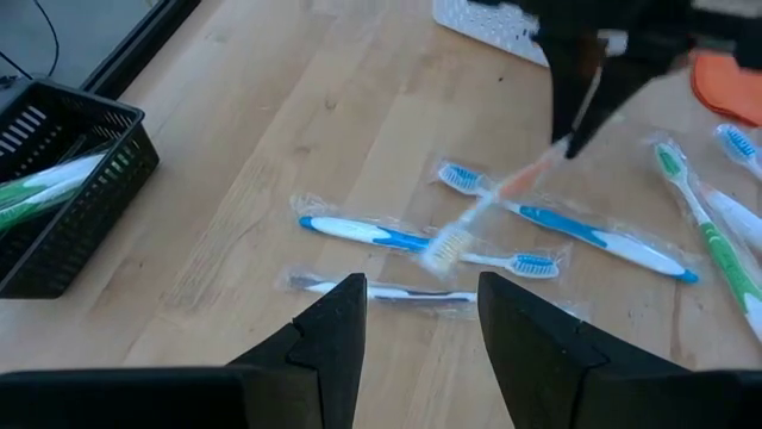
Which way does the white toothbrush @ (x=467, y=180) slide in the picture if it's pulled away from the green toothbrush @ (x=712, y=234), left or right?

left

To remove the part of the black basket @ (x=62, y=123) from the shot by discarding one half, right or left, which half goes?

left

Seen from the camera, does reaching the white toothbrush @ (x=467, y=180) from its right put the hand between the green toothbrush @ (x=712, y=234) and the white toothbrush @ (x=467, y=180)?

yes

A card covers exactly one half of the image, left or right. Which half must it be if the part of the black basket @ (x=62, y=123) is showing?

right

